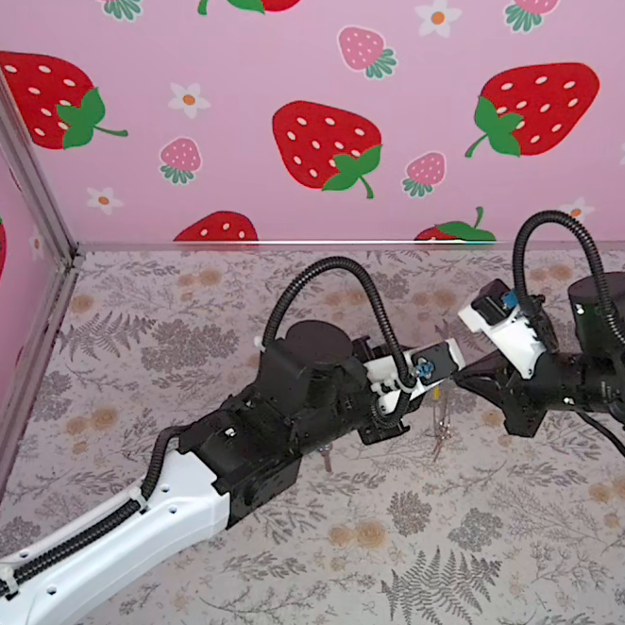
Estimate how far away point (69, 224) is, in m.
1.249
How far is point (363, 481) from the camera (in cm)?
95.9
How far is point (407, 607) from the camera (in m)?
0.852
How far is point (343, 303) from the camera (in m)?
1.158
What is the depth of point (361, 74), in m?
1.024
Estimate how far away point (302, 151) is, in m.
1.131
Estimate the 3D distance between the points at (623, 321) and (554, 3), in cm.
57.8
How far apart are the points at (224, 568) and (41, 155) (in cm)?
71.2
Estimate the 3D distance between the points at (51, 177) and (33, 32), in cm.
25.6
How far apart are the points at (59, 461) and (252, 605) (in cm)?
35.4
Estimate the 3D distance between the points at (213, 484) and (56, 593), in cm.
12.7
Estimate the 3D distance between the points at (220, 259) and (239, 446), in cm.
71.9
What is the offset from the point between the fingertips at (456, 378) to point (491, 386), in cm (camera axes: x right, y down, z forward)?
3.4, 0.7, -2.0
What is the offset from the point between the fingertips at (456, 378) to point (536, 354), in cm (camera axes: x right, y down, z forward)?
6.6, -3.1, -8.2
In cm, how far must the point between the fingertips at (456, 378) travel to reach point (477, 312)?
11.9
